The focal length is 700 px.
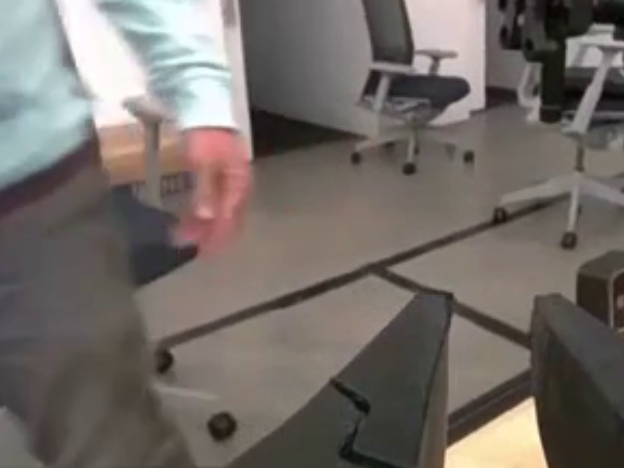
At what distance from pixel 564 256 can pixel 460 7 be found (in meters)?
2.328

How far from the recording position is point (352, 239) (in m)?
2.912

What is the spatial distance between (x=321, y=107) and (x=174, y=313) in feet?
8.001

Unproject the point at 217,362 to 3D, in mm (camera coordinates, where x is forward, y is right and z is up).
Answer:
(2105, -256, -367)

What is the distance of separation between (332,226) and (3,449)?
1.623 m

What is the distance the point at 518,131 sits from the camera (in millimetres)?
4370

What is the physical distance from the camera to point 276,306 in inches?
94.97

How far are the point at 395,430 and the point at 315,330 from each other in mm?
2191

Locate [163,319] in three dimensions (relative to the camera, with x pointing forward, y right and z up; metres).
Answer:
(2.402, -0.462, -0.274)

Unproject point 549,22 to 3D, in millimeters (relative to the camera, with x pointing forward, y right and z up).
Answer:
(773, 274, 245)

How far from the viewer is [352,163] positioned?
155.83 inches

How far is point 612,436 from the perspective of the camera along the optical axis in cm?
6.6

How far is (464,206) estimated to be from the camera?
316.9cm

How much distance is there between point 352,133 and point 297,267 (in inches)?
76.60

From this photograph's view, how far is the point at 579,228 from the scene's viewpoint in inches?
109.70

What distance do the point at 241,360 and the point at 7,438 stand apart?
61.0cm

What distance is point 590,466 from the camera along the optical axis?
74mm

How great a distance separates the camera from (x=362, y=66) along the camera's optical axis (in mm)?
4204
